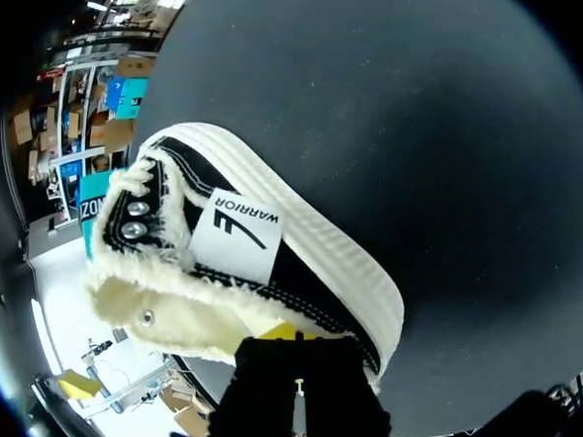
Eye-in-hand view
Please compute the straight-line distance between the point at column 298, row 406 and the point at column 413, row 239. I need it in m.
0.231 m
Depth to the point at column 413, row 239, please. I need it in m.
0.084 m
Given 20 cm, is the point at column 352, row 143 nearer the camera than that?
yes
